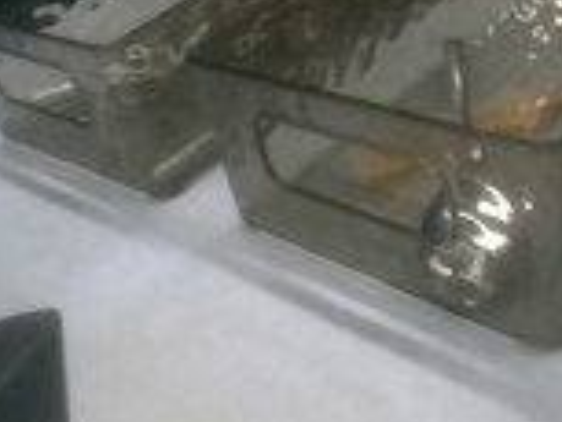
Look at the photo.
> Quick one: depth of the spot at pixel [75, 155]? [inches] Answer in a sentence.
The spot at pixel [75, 155] appears at a camera distance of 15.8in.
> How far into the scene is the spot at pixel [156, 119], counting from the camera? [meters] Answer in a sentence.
The range from the camera to the spot at pixel [156, 119] is 0.350m.
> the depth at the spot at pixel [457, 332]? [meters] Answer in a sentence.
From the viewpoint of this photo, the spot at pixel [457, 332] is 0.261m away.
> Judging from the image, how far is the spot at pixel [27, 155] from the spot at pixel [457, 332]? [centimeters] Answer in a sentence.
A straight line from the spot at pixel [27, 155] to the spot at pixel [457, 332] would be 26.6cm long.
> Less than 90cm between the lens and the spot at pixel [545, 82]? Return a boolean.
True
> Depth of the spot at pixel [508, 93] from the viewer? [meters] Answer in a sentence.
Along the camera's viewing axis, the spot at pixel [508, 93] is 0.344m out.
